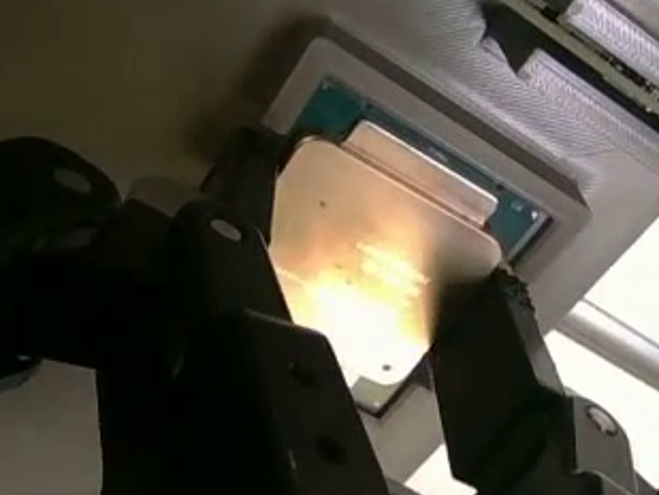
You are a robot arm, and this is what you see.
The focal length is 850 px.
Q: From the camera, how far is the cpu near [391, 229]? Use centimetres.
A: roughly 14.7 centimetres
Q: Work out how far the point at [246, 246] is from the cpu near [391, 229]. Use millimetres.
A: roughly 42 millimetres
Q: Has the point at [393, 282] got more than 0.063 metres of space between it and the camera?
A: yes
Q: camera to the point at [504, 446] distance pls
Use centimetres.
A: roughly 12.7 centimetres
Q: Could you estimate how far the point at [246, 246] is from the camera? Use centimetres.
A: roughly 11.1 centimetres
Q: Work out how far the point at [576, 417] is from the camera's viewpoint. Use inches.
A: roughly 4.7 inches
